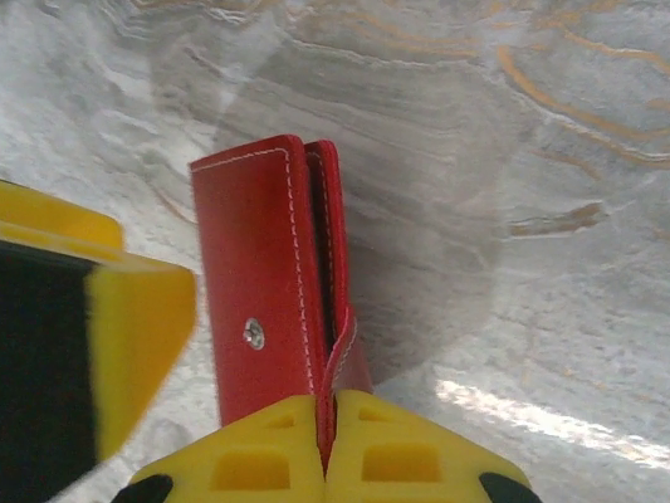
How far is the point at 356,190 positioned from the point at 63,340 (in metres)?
0.102

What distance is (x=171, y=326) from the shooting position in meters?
0.099

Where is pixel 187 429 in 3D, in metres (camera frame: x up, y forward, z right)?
(-0.075, 0.208, -0.062)

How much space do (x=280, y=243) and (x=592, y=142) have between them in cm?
8.4

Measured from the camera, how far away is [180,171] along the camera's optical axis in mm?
187

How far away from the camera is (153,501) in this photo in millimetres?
59

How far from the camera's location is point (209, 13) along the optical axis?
6.66 inches

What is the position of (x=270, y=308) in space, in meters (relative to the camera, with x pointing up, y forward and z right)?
(-0.015, 0.129, -0.017)

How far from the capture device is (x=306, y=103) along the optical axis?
0.159 metres

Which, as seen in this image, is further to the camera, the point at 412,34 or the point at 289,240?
the point at 412,34

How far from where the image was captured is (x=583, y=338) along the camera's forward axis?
13.7 cm

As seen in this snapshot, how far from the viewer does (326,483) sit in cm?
6.3

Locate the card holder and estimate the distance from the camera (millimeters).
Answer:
[262, 259], 129 millimeters

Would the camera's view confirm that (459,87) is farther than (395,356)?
No

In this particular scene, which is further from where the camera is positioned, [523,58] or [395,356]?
[395,356]

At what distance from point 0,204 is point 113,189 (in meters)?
0.069

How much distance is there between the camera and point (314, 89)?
0.157 metres

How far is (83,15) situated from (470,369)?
0.202 m
